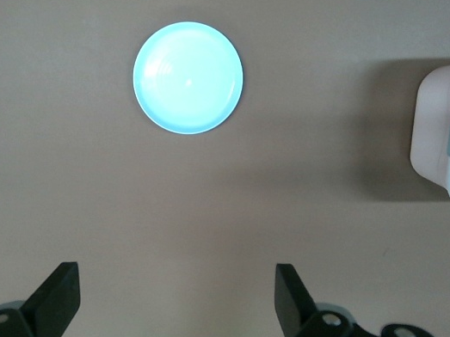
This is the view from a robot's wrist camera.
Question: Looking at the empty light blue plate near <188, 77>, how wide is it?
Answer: 18.7 centimetres

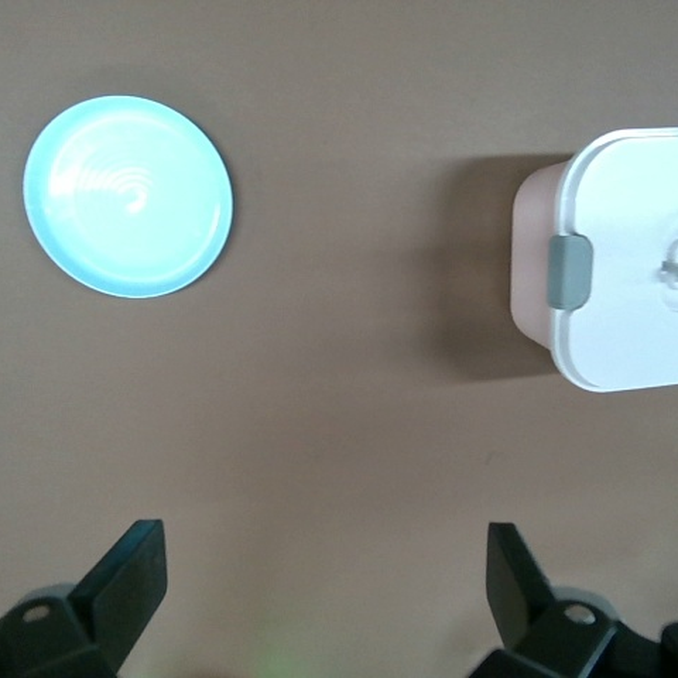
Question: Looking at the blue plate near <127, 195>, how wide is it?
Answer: 18.8 centimetres

